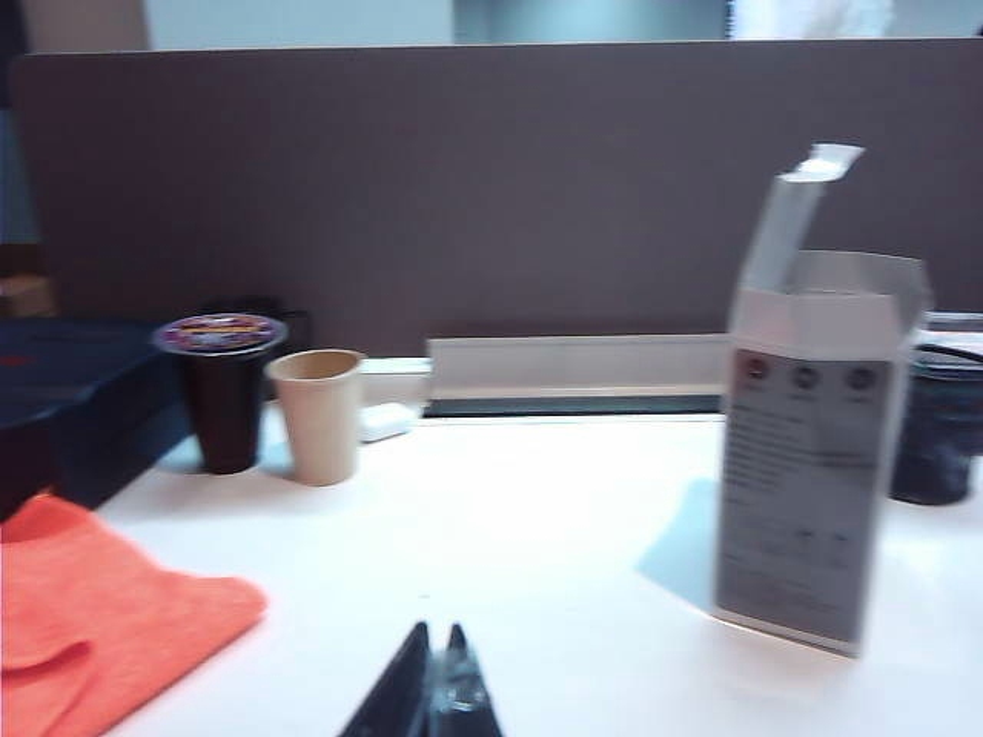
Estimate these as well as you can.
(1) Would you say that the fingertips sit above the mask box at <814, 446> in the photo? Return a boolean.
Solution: False.
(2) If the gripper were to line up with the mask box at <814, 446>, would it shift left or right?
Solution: Right.
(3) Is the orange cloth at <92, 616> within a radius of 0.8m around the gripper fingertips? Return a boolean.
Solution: True
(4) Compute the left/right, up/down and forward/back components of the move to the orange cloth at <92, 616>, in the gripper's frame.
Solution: Left: 22.3cm, down: 23.1cm, forward: 20.9cm.
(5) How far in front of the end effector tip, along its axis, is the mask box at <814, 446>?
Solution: 21.3cm.
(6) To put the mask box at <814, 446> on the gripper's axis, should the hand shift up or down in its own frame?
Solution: Down.
